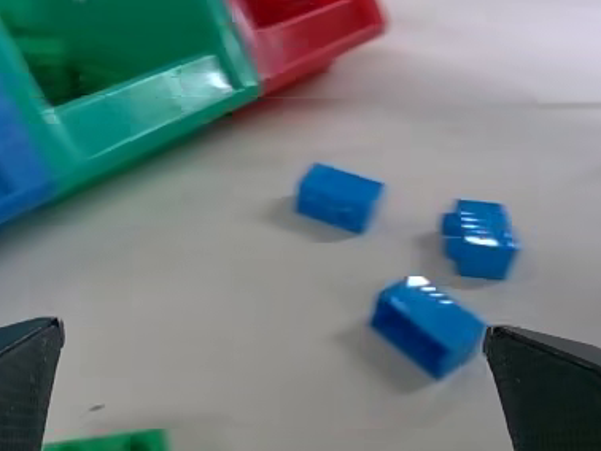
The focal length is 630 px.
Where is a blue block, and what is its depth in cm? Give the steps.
Pixel: (417, 316)
Opposite edges: (385, 291), (469, 358)
Span in the image = sqrt((469 - 385)**2 + (358 - 291)**2) = 107 px
True span ~ 3.4 cm
Distance from the camera = focal length * true span / span in the image = 630 * 3.4 / 107 = 20.0 cm
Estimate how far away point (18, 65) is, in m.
0.217
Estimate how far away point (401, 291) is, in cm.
21.0
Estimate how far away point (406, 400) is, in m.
0.187
